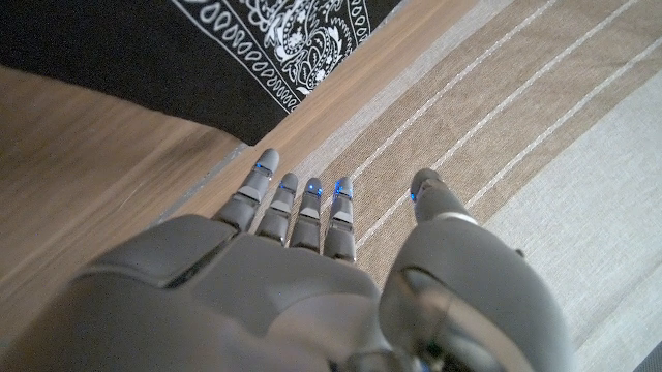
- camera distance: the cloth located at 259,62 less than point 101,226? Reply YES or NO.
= YES
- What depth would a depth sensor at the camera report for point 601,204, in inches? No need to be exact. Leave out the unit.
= 21
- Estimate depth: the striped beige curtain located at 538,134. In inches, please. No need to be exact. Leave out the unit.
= 21
